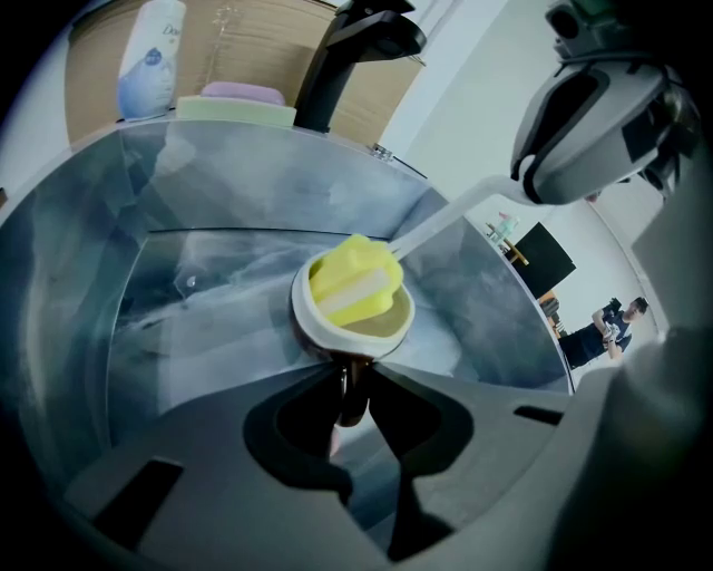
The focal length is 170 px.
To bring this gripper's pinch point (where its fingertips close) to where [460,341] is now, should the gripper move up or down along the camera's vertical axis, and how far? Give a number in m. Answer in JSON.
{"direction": "down", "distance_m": 0.037}

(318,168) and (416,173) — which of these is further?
(416,173)

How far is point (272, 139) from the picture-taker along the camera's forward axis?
0.125 meters

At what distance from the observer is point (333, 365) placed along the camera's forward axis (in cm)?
9.6

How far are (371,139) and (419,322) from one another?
1.127 ft

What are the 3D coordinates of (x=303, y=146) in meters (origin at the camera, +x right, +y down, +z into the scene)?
(-0.055, -0.143, 0.143)

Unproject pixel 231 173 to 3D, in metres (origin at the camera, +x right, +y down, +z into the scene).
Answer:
(-0.131, -0.115, 0.133)

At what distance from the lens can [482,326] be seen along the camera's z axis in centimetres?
19.6

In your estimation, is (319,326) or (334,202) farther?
(334,202)

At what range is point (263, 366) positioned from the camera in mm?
121

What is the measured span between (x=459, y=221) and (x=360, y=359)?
24.0 cm

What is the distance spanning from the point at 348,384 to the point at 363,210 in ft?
0.776

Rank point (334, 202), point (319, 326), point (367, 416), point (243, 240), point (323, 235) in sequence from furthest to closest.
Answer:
point (323, 235)
point (334, 202)
point (243, 240)
point (367, 416)
point (319, 326)

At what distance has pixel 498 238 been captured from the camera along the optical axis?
2.475 ft

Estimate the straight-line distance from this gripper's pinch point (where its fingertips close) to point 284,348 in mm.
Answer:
77

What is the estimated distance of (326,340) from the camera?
109 millimetres

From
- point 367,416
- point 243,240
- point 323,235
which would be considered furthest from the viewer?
point 323,235

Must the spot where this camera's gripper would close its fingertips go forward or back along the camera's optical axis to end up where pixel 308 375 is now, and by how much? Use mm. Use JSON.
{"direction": "back", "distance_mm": 33}

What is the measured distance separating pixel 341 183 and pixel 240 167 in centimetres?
12.1

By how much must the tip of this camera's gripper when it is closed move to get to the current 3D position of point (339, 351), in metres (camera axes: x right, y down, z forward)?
(-0.019, -0.007, -0.002)

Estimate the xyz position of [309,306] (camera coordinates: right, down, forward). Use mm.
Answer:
(-32, 16, 111)

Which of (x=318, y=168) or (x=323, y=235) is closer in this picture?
(x=318, y=168)

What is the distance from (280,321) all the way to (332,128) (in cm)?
31.3

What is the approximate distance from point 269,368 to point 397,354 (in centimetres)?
13.2

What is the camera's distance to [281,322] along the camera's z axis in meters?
0.151

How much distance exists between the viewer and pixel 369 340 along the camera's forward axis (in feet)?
0.355

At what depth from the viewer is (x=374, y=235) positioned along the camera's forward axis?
0.315 metres
